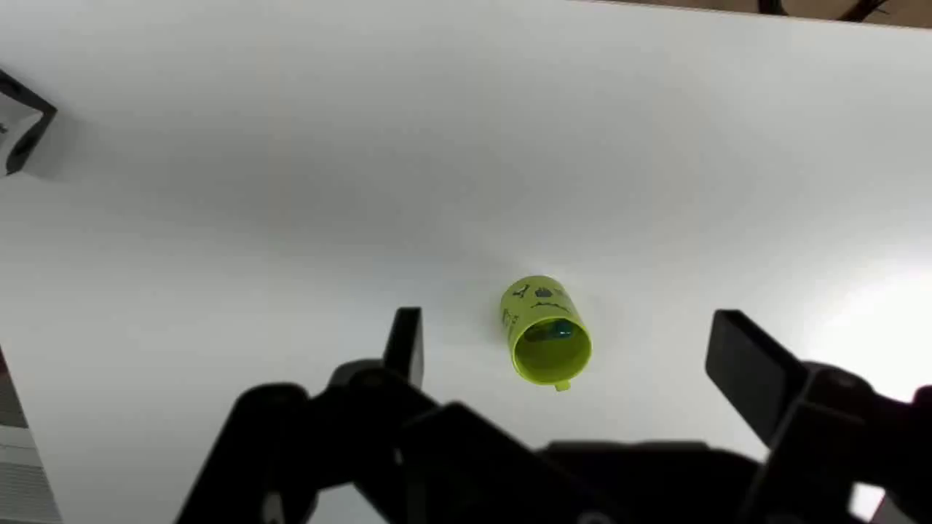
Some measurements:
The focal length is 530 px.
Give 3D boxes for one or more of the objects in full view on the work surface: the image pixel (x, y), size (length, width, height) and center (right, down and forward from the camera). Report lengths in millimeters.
1. green cup: [548, 343], [92, 82, 98], [84, 71, 592] mm

